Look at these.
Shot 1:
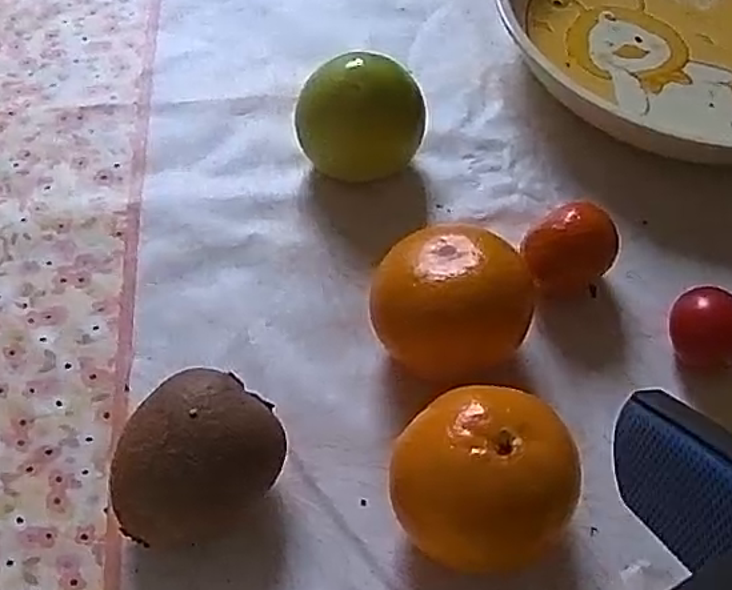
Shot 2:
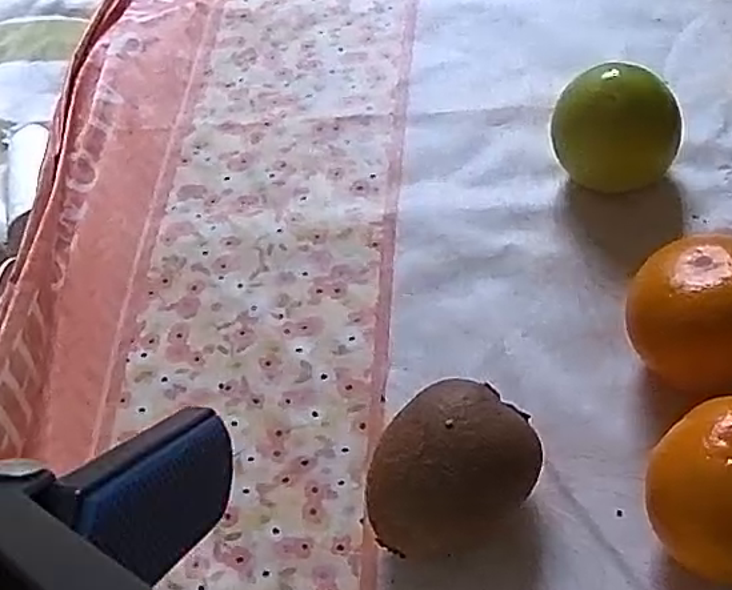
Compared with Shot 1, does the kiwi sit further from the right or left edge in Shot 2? Left.
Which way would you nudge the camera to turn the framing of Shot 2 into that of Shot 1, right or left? Right.
